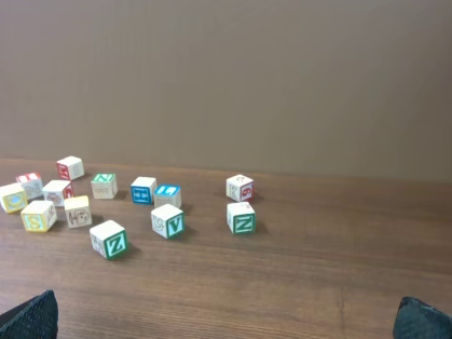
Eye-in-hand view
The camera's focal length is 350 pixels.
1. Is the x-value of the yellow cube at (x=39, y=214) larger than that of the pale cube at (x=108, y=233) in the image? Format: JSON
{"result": "no"}
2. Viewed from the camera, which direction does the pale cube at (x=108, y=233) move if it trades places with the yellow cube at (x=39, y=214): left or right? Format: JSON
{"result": "left"}
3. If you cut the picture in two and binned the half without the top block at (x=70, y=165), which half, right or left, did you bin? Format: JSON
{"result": "right"}
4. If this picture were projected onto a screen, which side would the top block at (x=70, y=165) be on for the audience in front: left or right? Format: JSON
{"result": "left"}
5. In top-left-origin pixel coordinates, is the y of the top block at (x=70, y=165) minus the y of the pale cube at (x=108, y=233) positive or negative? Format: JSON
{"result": "negative"}
